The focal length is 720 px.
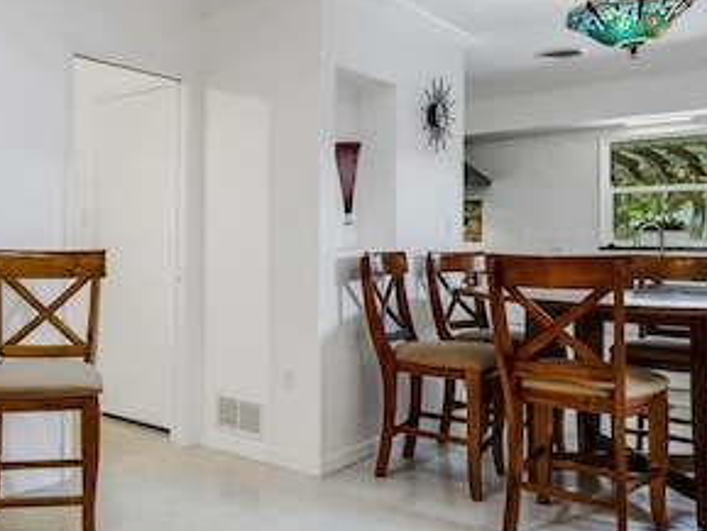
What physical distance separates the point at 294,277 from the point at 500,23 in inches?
87.8

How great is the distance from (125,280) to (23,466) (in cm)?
187

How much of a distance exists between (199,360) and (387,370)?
1.05m

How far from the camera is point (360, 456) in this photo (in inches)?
154

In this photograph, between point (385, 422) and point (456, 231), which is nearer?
point (385, 422)

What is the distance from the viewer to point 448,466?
12.8ft

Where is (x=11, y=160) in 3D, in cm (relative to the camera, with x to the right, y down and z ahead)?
(-150, -46, 294)

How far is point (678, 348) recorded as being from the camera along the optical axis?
373 centimetres

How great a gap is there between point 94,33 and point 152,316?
166cm

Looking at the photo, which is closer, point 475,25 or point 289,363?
point 289,363

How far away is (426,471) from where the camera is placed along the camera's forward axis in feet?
12.4

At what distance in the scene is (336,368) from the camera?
12.2 feet

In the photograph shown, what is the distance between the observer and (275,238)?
3716mm

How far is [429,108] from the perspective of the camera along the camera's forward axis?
4.59 metres

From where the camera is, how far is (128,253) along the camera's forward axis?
4.26 metres

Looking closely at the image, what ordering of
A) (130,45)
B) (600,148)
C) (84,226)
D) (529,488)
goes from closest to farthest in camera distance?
(529,488), (130,45), (84,226), (600,148)

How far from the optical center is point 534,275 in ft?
9.35

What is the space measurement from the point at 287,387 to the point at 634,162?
4.08 meters

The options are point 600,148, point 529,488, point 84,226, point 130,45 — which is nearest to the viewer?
point 529,488

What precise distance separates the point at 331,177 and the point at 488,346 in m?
1.10

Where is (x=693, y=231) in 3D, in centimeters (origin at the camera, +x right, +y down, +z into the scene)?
(254, -28, 630)

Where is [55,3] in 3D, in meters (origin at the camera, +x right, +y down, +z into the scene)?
(-1.38, -1.22, 3.12)

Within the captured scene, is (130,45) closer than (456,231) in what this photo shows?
Yes
